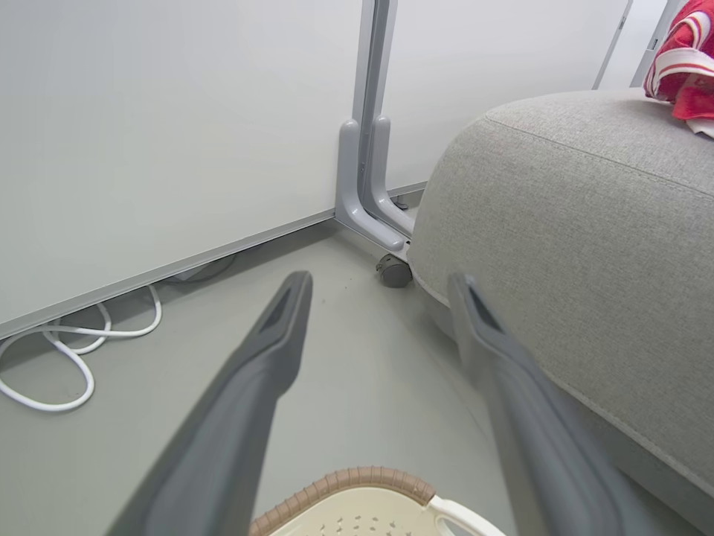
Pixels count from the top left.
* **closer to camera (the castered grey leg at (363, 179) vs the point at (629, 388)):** point at (629, 388)
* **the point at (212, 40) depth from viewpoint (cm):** 40.9
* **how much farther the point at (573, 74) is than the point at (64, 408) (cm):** 64.1
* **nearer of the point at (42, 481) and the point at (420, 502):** point at (420, 502)
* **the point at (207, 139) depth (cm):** 46.7
